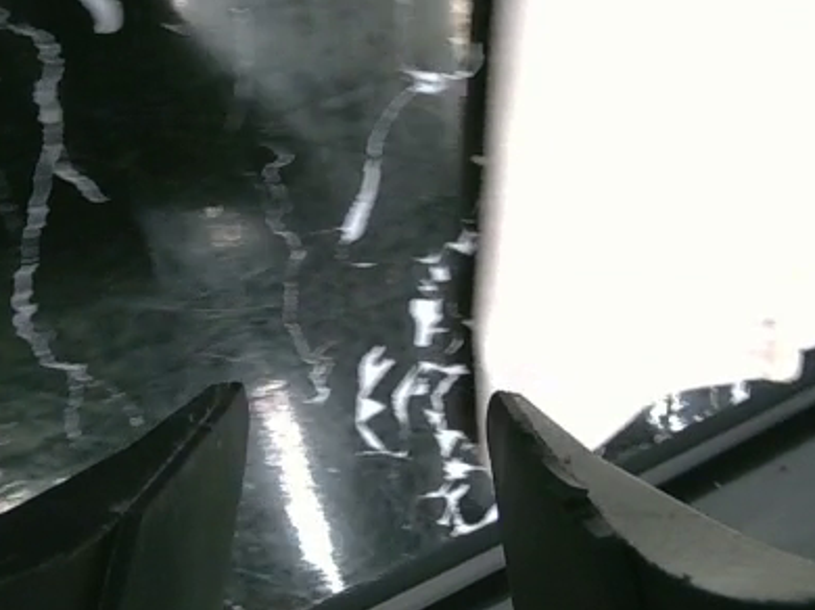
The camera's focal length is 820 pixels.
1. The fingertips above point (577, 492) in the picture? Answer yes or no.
yes
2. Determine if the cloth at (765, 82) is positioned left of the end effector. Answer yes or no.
no
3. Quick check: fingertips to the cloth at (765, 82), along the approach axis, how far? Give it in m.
0.098 metres
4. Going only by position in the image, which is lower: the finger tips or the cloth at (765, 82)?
the finger tips
